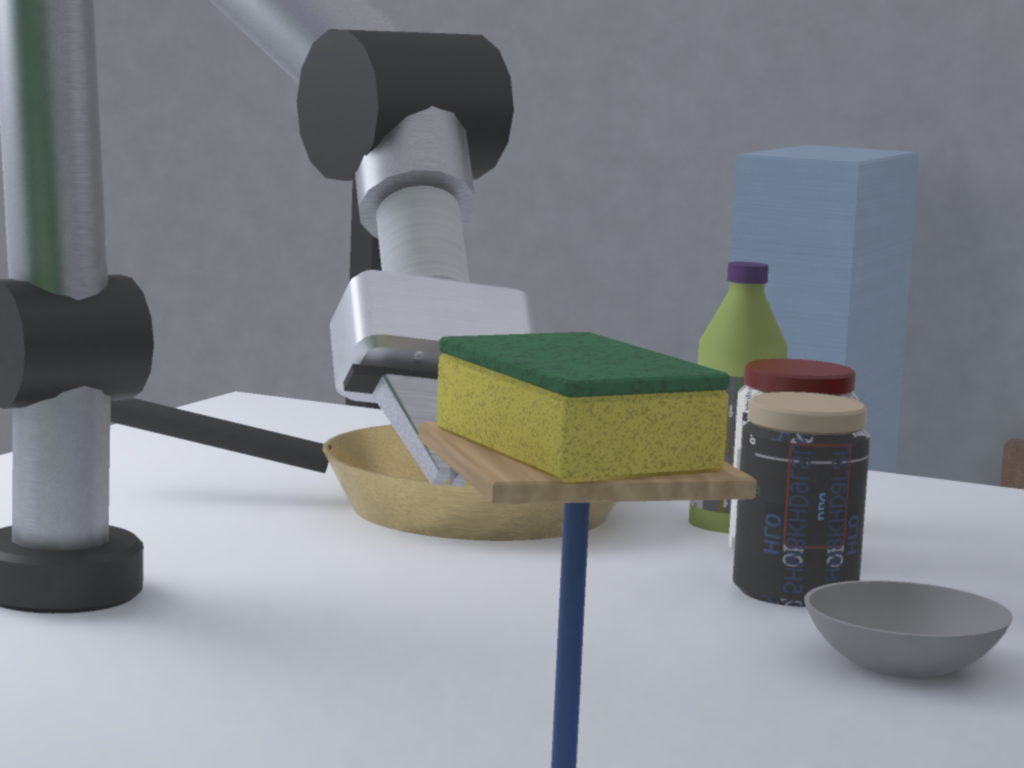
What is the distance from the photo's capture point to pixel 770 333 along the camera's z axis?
1590mm

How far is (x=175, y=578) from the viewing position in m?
1.411

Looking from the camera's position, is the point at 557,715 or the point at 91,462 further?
the point at 91,462

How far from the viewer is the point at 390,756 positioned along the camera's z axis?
109.3cm

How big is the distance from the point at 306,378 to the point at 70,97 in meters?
3.302

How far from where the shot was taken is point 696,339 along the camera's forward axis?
422.3 cm

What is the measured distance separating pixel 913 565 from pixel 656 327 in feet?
8.964

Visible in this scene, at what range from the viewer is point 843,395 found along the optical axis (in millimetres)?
1500

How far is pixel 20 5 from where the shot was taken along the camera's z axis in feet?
4.260

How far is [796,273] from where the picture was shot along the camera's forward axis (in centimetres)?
346.7

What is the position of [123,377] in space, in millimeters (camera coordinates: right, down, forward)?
(-238, -4, 1330)

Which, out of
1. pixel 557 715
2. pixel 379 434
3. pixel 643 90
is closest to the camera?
pixel 557 715

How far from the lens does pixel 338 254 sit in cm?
452.7

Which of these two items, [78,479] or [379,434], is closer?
[78,479]

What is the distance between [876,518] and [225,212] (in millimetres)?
3119

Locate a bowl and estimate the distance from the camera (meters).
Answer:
[910, 617], 1.335 meters

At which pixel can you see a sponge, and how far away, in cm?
(583, 405), 75.5 cm

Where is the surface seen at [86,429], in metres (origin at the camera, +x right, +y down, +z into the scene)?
(-0.259, 0.028, 1.324)

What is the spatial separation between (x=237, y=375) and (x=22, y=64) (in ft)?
11.112
